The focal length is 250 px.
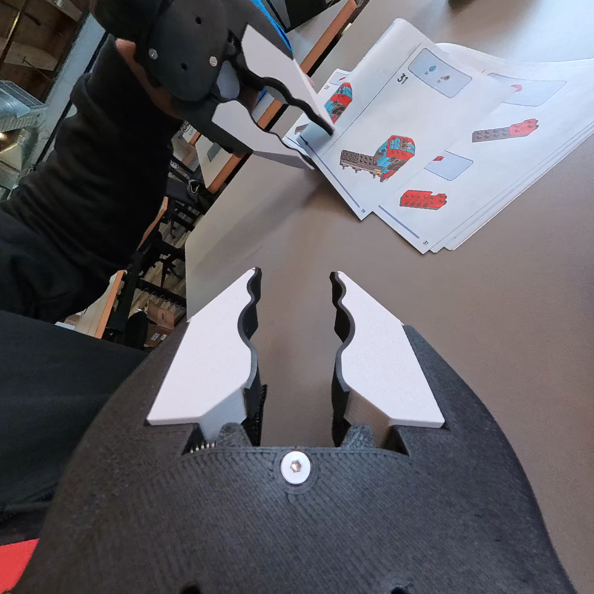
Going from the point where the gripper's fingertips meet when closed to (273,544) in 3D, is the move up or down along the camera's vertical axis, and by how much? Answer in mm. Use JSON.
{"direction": "down", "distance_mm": 56}

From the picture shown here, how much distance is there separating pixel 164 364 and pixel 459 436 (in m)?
0.083

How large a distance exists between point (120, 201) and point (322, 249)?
0.247 metres

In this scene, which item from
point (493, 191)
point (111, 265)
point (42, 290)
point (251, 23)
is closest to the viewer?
point (493, 191)

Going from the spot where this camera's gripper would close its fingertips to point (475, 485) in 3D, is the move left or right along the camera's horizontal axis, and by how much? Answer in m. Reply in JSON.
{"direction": "right", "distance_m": 0.039}

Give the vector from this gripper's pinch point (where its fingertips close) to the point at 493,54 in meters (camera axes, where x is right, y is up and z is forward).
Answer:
(0.154, 0.174, 0.041)

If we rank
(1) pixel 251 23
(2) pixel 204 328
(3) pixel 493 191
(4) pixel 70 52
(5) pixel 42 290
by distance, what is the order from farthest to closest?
(4) pixel 70 52 > (5) pixel 42 290 > (1) pixel 251 23 > (3) pixel 493 191 > (2) pixel 204 328

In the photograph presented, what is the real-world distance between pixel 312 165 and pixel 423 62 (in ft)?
0.386

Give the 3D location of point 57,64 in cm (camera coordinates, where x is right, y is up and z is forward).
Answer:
(-430.3, 417.5, 447.6)

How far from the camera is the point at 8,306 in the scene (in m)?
0.271

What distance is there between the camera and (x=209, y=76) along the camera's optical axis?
0.642 ft

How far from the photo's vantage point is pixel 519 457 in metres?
0.097

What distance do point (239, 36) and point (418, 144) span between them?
0.534 ft

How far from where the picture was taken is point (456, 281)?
141 millimetres

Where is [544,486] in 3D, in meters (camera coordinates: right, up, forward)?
(0.090, -0.069, 0.090)

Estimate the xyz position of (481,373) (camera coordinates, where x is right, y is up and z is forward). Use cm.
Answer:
(8.6, -3.6, 11.6)

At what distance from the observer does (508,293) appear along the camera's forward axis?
0.122 metres

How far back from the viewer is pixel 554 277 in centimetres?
11.3

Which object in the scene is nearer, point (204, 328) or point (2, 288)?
point (204, 328)

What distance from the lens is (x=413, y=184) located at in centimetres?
19.1

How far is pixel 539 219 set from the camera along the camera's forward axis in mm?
127

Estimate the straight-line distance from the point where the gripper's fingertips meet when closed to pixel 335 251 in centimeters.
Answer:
7.9

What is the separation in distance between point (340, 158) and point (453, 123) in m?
0.092

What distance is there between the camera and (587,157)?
0.124 meters

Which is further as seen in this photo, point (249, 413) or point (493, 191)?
point (493, 191)

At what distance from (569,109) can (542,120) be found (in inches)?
0.42
